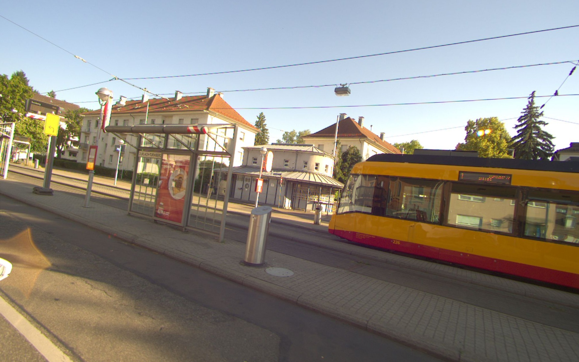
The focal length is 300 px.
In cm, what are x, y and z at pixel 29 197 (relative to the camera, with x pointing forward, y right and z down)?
(1002, -880, 28)

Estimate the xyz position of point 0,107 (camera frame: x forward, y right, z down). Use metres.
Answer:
(41.23, -40.19, -10.87)

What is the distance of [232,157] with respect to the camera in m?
7.11

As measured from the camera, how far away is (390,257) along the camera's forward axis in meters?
8.51

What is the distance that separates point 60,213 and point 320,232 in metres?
9.41

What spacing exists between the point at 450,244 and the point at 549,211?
7.96 feet

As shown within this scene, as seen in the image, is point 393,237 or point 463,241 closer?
point 463,241

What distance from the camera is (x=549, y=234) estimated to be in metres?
7.43

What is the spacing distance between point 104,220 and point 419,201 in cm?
886

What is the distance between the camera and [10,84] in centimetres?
4412

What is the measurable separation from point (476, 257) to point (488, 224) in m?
0.93

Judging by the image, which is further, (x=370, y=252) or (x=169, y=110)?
(x=169, y=110)

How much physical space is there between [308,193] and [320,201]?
2.11m

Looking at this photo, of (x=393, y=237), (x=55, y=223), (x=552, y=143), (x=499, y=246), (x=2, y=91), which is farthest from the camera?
(x=2, y=91)

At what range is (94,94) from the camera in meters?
9.34

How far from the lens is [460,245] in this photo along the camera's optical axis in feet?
27.8

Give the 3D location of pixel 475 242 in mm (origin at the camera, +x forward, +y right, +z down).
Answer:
(8291, 5152, 1425)

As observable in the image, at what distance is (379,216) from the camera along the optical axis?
9.74m

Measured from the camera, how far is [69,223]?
7.40 m

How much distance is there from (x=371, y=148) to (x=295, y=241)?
36.3 meters

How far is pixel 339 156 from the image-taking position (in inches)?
1468

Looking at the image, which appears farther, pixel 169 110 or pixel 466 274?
pixel 169 110

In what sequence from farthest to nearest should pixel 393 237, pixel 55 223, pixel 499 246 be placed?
pixel 393 237 → pixel 499 246 → pixel 55 223
